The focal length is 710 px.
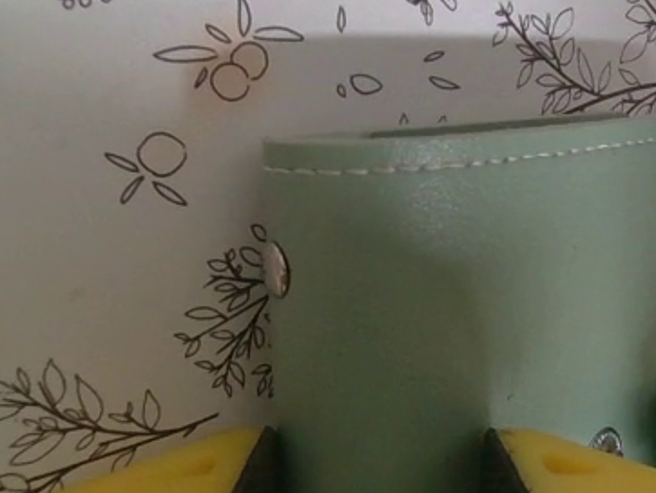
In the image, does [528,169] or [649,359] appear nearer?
[528,169]

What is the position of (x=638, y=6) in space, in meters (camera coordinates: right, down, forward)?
(0.058, -0.044, 0.125)

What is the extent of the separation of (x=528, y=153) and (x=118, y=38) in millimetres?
52

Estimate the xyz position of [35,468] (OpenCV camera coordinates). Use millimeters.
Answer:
(-35, 27, 88)

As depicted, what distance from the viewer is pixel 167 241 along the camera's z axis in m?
0.09

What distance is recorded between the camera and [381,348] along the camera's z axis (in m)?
0.09

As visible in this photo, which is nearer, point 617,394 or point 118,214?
point 118,214

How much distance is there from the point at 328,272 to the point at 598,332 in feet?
0.15

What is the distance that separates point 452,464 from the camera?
3.65 inches

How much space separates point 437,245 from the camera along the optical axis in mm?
84

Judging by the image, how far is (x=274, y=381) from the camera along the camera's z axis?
99mm

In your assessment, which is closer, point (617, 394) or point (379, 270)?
point (379, 270)

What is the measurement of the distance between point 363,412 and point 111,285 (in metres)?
0.04

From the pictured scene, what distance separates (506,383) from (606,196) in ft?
0.10

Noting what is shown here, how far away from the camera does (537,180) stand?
0.294ft

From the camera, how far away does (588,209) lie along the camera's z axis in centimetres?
9.6

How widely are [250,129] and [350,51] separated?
1.9cm

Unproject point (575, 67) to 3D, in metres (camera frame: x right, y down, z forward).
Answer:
(0.043, -0.031, 0.119)

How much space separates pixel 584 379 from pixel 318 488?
42 millimetres

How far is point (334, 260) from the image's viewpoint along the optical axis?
0.08 metres

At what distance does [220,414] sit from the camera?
9.9cm
